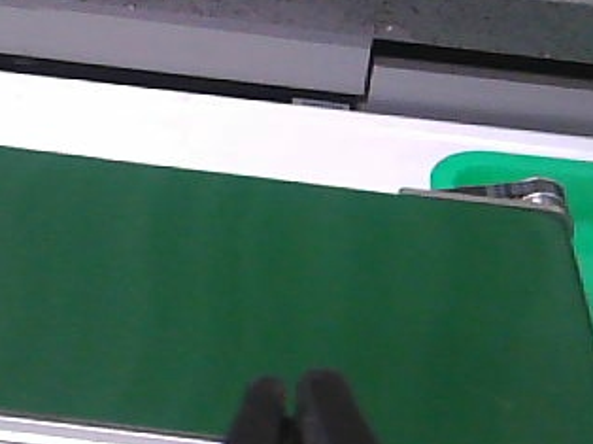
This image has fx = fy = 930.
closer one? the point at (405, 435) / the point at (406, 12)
The point at (405, 435)
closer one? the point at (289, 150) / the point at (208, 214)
The point at (208, 214)
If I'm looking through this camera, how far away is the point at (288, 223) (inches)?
~16 in
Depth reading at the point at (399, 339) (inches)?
~14 in
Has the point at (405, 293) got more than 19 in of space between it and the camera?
No
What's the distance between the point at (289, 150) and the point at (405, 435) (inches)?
~11 in
